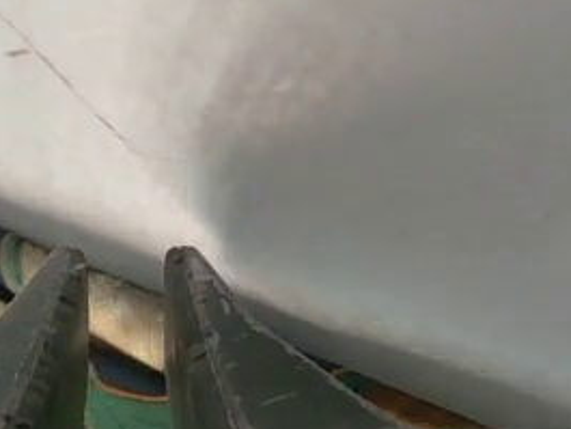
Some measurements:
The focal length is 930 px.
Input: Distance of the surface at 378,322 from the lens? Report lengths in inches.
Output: Estimated at 5.6 in.
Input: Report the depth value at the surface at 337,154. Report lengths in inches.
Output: Roughly 5.3 in from the viewpoint.
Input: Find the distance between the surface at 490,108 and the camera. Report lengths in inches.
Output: The surface at 490,108 sits about 4.7 in away.
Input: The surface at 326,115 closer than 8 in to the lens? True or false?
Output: true
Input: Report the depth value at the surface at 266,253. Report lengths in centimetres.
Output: That's 14.9 cm.
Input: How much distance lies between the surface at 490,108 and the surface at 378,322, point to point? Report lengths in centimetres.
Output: 3.8 cm or so.
